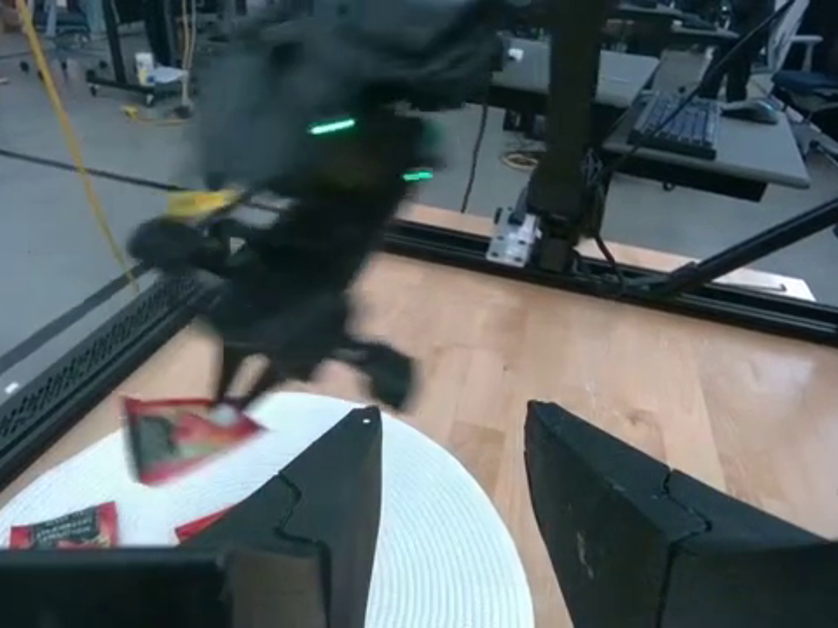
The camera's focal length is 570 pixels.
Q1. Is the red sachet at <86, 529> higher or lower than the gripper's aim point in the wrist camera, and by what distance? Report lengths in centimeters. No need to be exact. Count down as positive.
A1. 21

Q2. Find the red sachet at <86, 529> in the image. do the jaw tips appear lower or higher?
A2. higher

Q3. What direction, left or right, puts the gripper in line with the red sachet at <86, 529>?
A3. left

